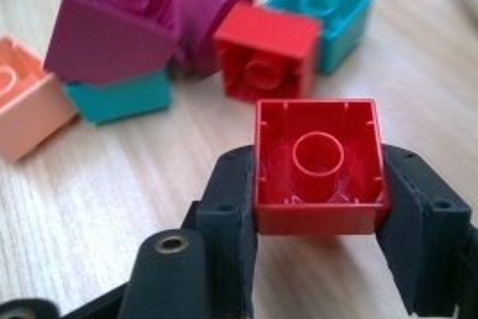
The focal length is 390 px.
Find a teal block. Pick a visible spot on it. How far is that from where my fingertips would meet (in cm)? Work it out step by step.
Where the fingertips would meet: pixel (314, 171), depth ≈ 11.2 cm
Teal block: pixel (138, 95), depth ≈ 13.6 cm
Ahead = object depth - fingertip depth = 13.6 - 11.2 = 2.4 cm
Right of the fingertips ≈ -6.0 cm
Down from the fingertips ≈ -2.5 cm
Distance = √(ahead² + right² + down²) = √(2.4² + (-6.0)² + (-2.5)²) = 6.9 cm
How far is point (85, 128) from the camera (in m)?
0.144
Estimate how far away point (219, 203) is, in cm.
7.1
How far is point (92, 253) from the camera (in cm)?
11.8
